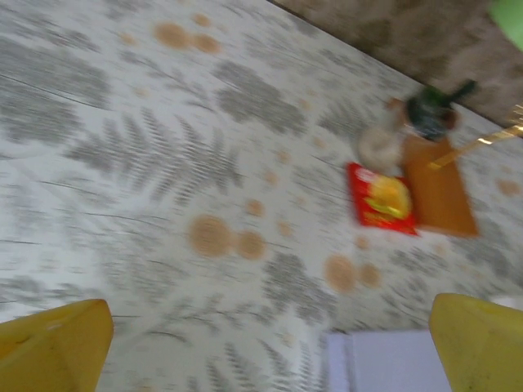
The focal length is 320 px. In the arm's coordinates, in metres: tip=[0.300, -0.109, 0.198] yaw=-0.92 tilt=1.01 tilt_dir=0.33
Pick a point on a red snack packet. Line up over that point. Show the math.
Red snack packet: pixel (382, 196)
Going straight down, the gripper lands at: (161, 344)
Gap right in the image ≈ 0.241 m
Gap up in the image ≈ 0.170 m
Image right, in the arm's axes = (cos(yaw), sin(yaw)) = (cos(-0.92), sin(-0.92)) = (0.606, -0.796)
Image up, in the arm's axes = (-sin(yaw), cos(yaw)) = (0.796, 0.606)
Move = gap right · image right + gap up · image up = 0.241 · (0.606, -0.796) + 0.170 · (0.796, 0.606) = (0.281, -0.089) m
Target = tip + move = (0.300, -0.109) + (0.281, -0.089) = (0.581, -0.198) m
Length of the move = √(0.281² + (-0.089)²) = 0.295 m
Lined up already (within 0.02 m)? 0.295 ≥ 0.02, so no
